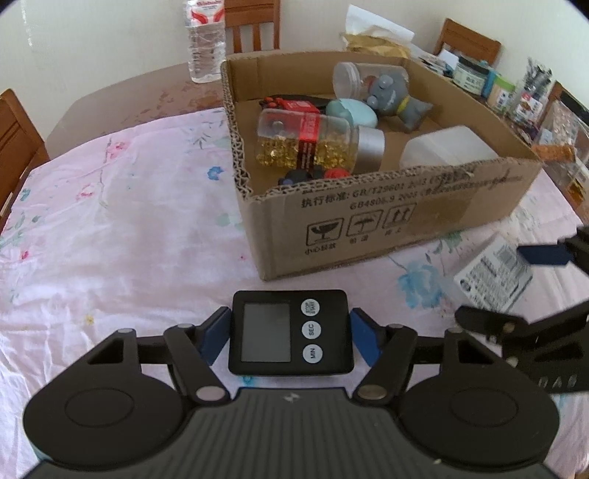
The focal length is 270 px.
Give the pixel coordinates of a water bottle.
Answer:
(204, 40)

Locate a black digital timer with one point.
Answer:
[288,333]

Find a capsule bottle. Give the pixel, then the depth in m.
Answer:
(312, 142), 0.174 m

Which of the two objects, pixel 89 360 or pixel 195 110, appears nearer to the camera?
pixel 89 360

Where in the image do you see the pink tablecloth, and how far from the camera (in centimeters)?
[121,221], 19.7 centimeters

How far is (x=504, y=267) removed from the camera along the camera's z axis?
160 millimetres

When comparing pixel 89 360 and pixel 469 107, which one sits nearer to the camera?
pixel 89 360

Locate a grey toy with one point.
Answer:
[394,97]

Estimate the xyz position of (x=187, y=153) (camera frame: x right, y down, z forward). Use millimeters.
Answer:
(-104, -94, 249)

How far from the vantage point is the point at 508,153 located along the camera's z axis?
0.616 ft

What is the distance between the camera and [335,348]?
0.445 feet

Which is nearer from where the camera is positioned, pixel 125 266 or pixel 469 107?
pixel 125 266

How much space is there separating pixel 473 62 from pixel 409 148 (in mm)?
426

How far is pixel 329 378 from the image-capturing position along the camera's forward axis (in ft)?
0.448

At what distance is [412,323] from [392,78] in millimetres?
239

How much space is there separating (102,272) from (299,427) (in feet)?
0.612

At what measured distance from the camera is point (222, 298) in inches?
6.51

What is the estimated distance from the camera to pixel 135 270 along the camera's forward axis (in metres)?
0.172

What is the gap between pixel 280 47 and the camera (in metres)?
0.989

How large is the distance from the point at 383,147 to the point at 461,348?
144 mm

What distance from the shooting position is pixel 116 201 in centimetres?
21.0

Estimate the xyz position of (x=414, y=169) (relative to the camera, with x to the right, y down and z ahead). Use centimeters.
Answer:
(6.2, -4.0, 12.6)

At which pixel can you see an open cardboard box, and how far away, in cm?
(405, 217), 15.4 cm
